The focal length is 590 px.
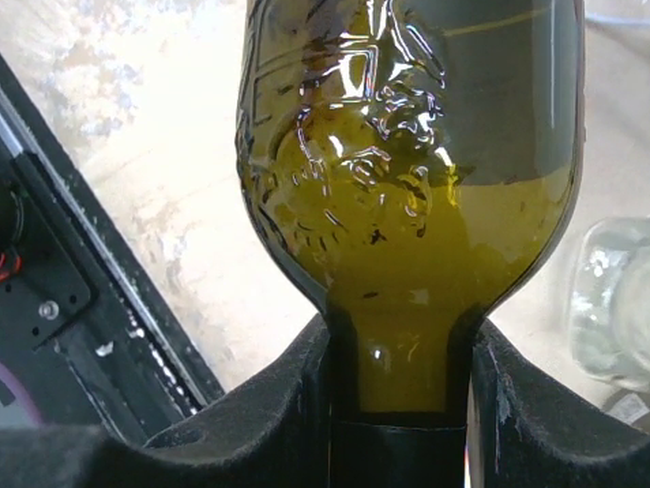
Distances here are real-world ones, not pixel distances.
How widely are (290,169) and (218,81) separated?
340 mm

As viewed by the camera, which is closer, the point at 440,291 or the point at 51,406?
the point at 440,291

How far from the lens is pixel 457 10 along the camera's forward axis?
0.113 metres

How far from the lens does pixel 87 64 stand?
0.476 metres

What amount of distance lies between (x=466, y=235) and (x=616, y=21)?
0.309 m

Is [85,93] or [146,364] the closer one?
[146,364]

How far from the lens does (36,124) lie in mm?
490

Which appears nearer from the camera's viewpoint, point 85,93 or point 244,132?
point 244,132

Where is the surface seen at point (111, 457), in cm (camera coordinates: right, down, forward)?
(-1.4, 1.5, 4.2)

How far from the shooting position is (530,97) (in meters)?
0.114

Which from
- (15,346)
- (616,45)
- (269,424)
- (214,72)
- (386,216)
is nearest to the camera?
(269,424)

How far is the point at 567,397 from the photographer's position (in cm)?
8.6

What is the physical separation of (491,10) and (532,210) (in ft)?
0.131

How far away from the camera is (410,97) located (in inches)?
4.44

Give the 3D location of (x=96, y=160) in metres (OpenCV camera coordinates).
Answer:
(-0.168, -0.062, 0.471)

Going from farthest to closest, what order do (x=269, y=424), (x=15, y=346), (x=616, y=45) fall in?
(x=15, y=346)
(x=616, y=45)
(x=269, y=424)

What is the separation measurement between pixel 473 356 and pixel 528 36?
0.216 ft

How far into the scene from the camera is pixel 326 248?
0.119 metres

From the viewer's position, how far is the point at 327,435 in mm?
117

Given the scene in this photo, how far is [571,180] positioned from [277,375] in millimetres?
75

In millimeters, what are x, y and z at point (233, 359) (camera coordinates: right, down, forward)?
(-62, 81, 426)

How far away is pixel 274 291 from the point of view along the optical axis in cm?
41.7
